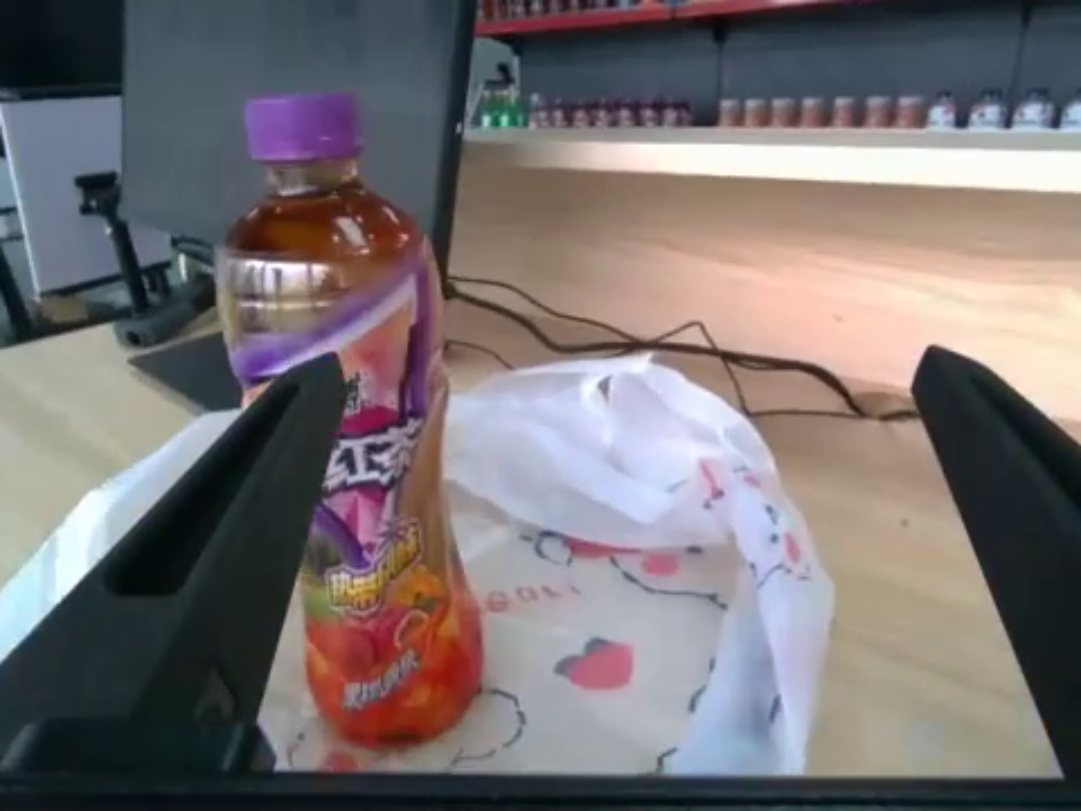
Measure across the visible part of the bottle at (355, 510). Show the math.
Physical span ≈ 20.9 cm
Endpoints: (304, 96), (385, 744)
Span in pixels = √((385 - 304)² + (744 - 96)²) = 653 px
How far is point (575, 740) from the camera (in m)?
0.266
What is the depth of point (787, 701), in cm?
22.6
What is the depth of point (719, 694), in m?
0.251
